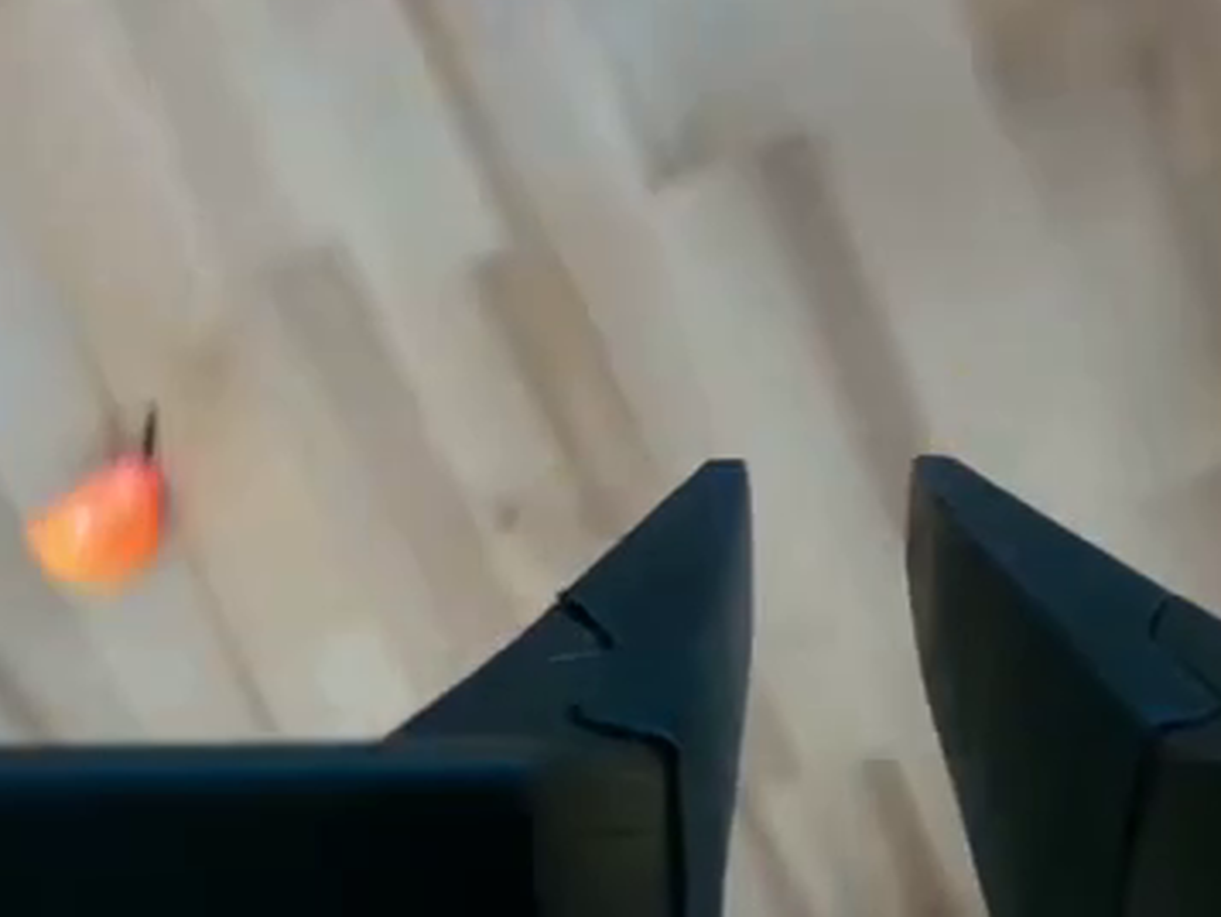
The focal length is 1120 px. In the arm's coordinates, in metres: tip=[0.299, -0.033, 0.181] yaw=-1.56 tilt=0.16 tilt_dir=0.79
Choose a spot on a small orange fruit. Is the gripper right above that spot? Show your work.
Small orange fruit: pixel (94, 535)
Spot straight below the gripper: (862, 235)
Offset right in the picture ~ -0.209 m
Offset up in the picture ~ -0.085 m
Picture right, in the arm's axes = (cos(yaw), sin(yaw)) = (cos(-1.56), sin(-1.56)) = (0.011, -1.000)
Picture up, in the arm's axes = (-sin(yaw), cos(yaw)) = (1.000, 0.011)
Move = offset right * picture right + offset up * picture up = -0.209 * (0.011, -1.000) + (-0.085) * (1.000, 0.011) = (-0.087, 0.208) m
New position = tip + move = (0.299, -0.033) + (-0.087, 0.208) = (0.212, 0.175) m
Length of the move = sqrt((-0.087)**2 + 0.208**2) = 0.225 m
Lined up (within 0.02 m)? 0.225 >= 0.02, so no
